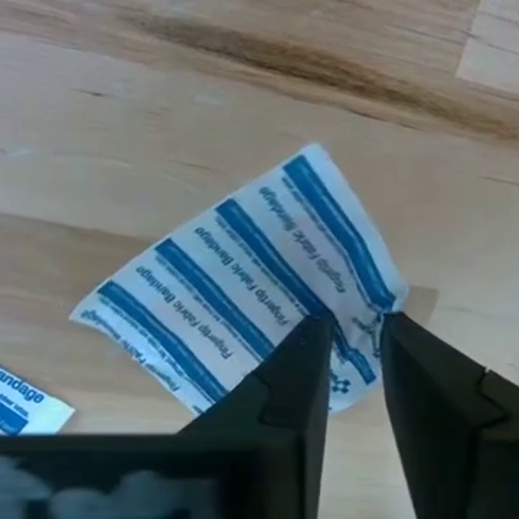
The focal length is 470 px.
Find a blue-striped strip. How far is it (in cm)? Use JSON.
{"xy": [111, 290], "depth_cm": 9.5}
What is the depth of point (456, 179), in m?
0.092
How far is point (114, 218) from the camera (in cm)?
8.8
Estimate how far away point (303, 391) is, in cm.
7.0
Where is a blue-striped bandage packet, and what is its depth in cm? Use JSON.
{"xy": [278, 258], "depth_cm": 9.6}
